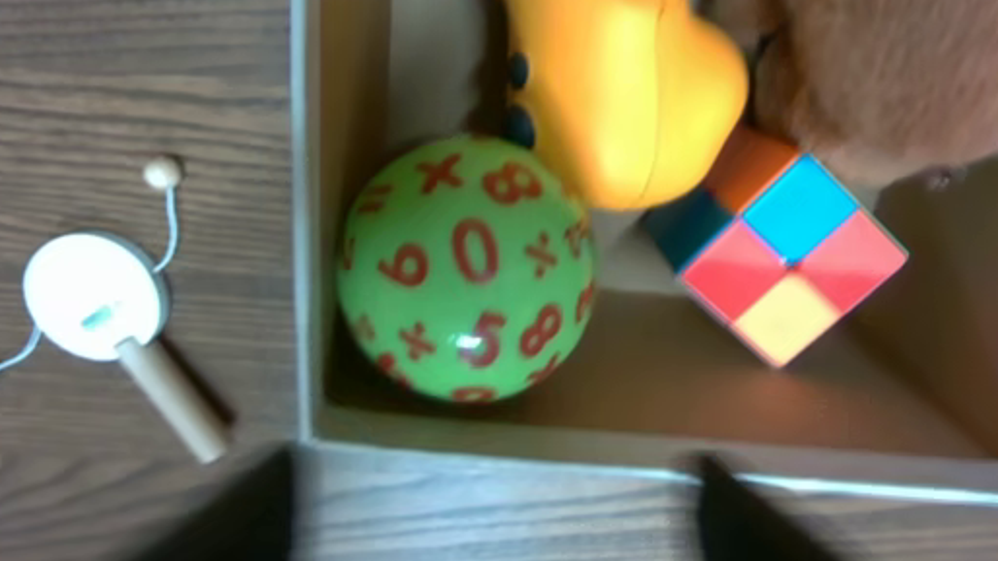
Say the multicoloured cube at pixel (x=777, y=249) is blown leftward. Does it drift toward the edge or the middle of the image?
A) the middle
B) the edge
A) the middle
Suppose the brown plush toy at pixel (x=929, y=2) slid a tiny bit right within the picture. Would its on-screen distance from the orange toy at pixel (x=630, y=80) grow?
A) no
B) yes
B) yes
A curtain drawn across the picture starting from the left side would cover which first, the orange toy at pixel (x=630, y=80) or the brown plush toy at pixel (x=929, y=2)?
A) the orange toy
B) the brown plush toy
A) the orange toy
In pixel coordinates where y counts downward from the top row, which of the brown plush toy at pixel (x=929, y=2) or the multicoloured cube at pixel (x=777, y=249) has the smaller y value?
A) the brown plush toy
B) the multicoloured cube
A) the brown plush toy
